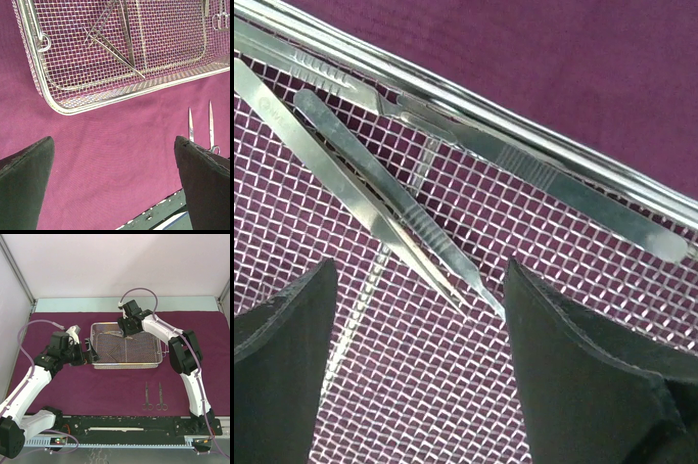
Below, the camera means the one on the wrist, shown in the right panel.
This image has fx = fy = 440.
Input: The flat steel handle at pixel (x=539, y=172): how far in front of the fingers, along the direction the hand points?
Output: 3.7 cm.
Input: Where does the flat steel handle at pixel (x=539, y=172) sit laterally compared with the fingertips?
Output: 4.6 cm right.
